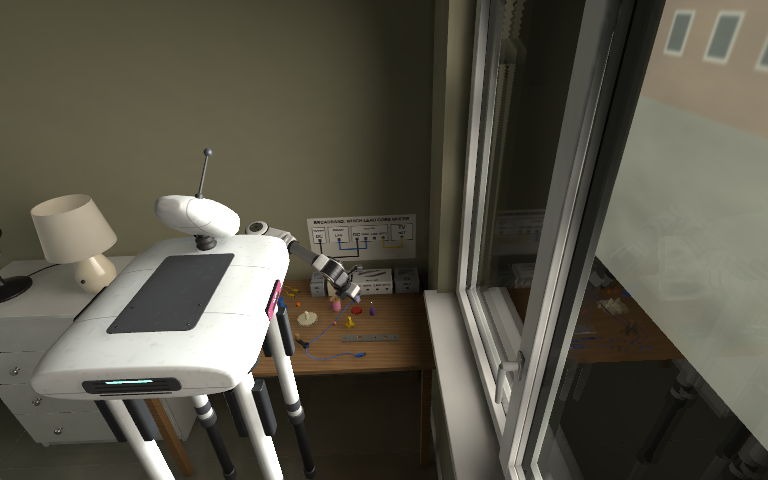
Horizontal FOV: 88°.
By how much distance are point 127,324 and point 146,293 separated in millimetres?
105

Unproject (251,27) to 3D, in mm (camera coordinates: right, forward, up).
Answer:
(-513, 1543, 823)

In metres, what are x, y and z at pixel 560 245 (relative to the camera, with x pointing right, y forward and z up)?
(0.306, 0.692, -0.010)

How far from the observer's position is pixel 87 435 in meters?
2.109

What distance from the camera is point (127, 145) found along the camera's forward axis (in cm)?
176.8

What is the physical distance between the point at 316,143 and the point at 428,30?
65.3cm

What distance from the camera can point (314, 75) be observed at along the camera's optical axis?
1.637 metres

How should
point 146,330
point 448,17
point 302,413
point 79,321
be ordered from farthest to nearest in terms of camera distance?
point 302,413, point 448,17, point 79,321, point 146,330

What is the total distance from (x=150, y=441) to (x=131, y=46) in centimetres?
144.5

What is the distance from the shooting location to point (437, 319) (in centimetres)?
166.4

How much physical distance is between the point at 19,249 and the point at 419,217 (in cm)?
203.8

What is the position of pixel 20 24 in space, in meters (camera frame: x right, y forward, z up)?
(-1.388, 1.522, 0.823)

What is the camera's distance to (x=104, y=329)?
0.831 metres

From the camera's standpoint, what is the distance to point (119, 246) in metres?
2.032

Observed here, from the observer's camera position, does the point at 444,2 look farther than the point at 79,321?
Yes

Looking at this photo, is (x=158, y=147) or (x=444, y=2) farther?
(x=158, y=147)

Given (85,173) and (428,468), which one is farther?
(428,468)

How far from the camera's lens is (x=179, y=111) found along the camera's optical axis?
1.698 m

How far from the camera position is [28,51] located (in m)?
1.569

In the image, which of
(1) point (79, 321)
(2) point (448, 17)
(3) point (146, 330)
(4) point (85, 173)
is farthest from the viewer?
(4) point (85, 173)

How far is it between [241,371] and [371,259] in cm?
135.3

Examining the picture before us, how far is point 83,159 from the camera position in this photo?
5.893 ft

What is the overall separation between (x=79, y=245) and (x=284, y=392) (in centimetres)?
106.0
